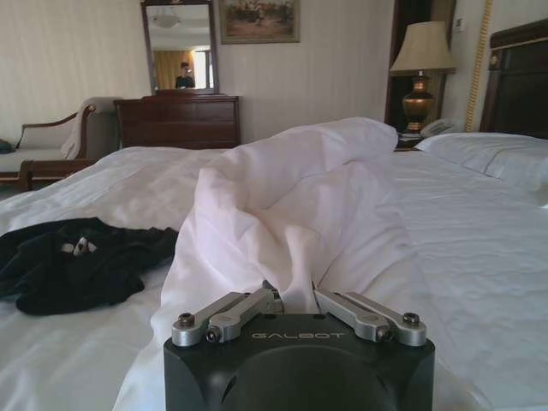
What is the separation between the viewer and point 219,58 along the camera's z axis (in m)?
3.43

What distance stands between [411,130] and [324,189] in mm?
2232

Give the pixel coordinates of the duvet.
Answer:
(291, 214)

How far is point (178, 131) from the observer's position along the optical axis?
10.457ft

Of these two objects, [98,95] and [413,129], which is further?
[98,95]

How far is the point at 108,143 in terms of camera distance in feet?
10.82

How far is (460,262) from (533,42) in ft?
5.04

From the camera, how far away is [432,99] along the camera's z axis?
91.28 inches

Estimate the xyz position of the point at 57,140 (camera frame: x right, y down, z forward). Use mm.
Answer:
(-2239, -716, 3520)

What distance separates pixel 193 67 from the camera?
3419 mm

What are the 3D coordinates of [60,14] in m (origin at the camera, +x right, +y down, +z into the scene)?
(-2.049, -1.907, 3.261)

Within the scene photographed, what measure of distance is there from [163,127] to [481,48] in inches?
101.46

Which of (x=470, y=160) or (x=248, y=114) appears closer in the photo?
(x=470, y=160)

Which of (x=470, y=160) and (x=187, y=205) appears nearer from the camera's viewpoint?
(x=187, y=205)

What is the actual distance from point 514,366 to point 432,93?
251.2 centimetres

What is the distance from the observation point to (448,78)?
7.858 feet

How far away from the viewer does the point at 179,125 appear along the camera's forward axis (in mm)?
3172

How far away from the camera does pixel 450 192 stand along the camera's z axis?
44.72 inches
